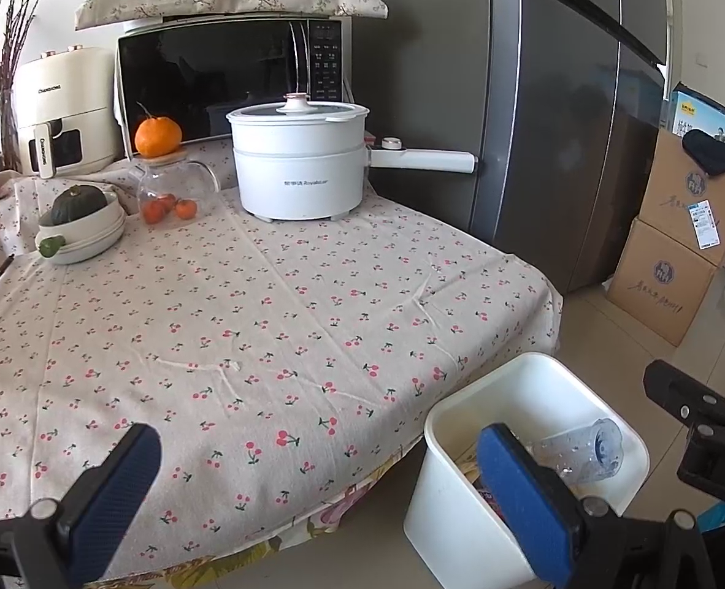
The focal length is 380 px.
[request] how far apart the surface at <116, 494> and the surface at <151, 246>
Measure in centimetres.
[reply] 54.8 centimetres
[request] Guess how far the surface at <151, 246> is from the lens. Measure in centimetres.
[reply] 52.5 centimetres
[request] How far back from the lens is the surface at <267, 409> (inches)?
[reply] 11.4 inches
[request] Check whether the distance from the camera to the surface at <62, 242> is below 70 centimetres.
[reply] yes
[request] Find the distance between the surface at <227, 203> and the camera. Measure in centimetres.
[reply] 65.6 centimetres
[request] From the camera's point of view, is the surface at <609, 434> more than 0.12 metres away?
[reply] yes
